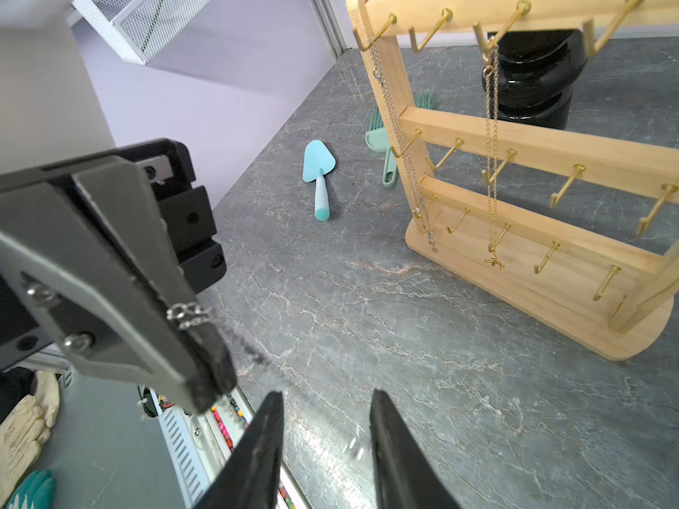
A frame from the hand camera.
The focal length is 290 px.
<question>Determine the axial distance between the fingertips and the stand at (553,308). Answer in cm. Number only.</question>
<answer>16.9</answer>
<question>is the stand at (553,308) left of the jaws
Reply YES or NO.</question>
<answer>NO.</answer>
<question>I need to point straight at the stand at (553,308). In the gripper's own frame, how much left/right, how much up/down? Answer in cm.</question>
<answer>right by 22.8 and down by 9.0</answer>
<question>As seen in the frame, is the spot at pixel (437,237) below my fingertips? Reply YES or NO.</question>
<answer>NO.</answer>
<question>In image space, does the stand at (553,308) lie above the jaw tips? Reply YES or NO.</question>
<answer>YES.</answer>
